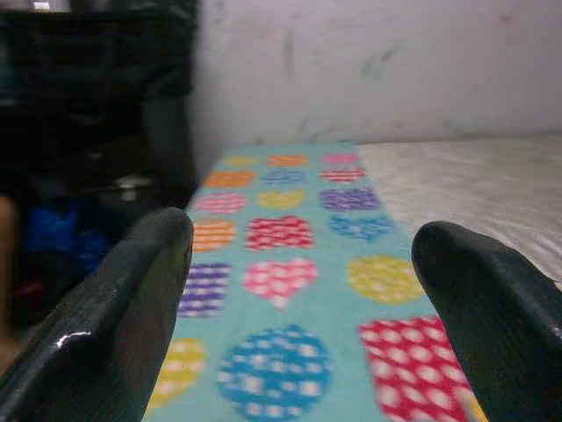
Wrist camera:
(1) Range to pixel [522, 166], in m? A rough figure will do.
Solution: 1.02 m
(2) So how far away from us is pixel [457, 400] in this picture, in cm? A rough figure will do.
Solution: 37 cm
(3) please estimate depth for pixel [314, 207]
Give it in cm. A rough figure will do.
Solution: 84 cm
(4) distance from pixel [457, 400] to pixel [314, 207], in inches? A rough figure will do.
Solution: 21 in
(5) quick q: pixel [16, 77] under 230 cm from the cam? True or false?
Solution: True
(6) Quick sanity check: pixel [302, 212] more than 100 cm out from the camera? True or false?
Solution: False
